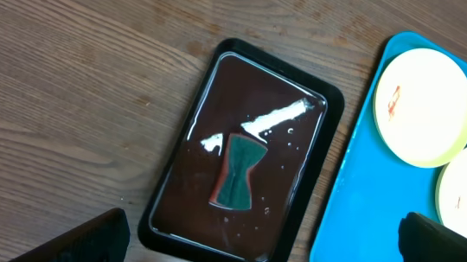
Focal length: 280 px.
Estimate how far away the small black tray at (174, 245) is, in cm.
37.1
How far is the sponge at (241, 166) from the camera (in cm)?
37.6
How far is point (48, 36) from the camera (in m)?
0.332
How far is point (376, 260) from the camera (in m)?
0.428
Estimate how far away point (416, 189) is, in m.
0.450
